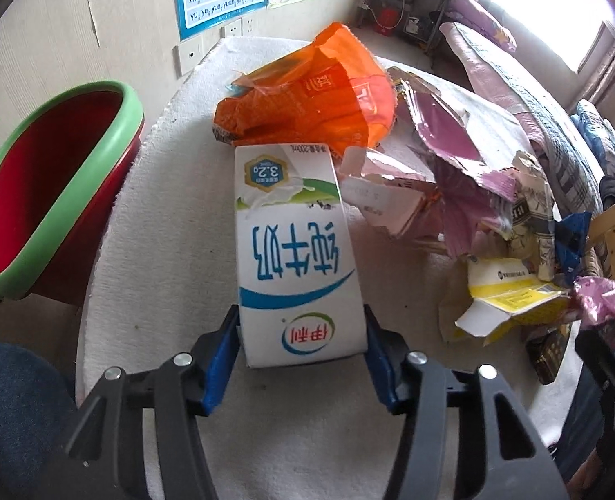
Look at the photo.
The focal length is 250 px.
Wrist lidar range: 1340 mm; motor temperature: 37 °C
Depth reading at the spot at (479, 222) (cm)? 8.2
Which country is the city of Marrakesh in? Morocco
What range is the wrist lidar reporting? 1340 mm
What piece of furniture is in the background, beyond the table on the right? A bed
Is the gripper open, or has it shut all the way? It's open
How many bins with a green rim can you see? One
